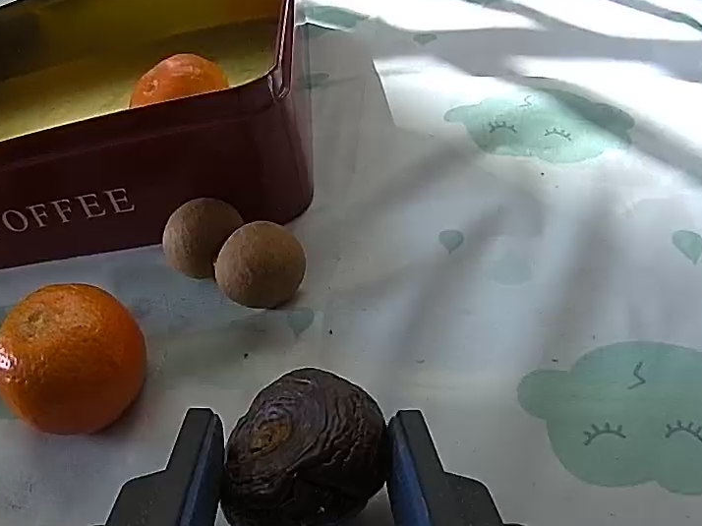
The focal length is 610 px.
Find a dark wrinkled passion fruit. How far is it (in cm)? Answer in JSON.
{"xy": [305, 464], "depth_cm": 10.7}
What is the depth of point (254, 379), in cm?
15.5
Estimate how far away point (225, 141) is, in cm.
17.2
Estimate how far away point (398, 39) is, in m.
0.273
